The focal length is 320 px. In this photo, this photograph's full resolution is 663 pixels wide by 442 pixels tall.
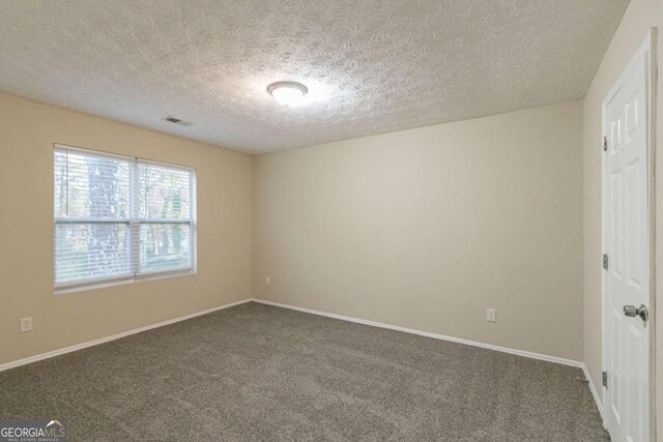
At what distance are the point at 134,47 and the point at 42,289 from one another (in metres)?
2.51

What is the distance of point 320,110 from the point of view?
3170 millimetres

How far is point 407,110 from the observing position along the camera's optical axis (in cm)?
318

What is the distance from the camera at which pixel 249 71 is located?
2.37 meters

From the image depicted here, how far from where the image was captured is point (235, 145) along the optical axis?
4.64 meters

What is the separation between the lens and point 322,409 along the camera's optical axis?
2.25m

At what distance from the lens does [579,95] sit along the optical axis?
280 cm

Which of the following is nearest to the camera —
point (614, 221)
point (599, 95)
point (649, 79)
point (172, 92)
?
point (649, 79)

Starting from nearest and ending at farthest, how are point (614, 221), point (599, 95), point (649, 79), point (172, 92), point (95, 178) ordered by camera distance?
1. point (649, 79)
2. point (614, 221)
3. point (599, 95)
4. point (172, 92)
5. point (95, 178)

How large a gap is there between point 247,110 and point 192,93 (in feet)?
1.80

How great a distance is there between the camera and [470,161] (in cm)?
342

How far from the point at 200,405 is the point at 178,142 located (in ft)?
10.6

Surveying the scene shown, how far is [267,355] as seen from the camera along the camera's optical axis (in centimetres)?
315

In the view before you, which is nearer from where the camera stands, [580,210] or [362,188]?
[580,210]

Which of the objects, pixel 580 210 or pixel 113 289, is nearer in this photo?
pixel 580 210

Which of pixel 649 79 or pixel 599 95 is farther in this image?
pixel 599 95

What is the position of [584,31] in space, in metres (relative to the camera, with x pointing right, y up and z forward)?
(1.48, 1.10, 1.88)

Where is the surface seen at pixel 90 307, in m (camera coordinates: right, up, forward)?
(-2.54, -0.92, 3.39)

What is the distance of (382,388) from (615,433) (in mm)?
1396

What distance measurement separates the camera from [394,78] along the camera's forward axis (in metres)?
2.48

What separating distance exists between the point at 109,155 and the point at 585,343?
5020 millimetres

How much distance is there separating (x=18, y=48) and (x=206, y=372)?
8.80ft

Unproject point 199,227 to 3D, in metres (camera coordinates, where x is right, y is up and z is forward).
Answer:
(-1.83, -0.09, 4.47)
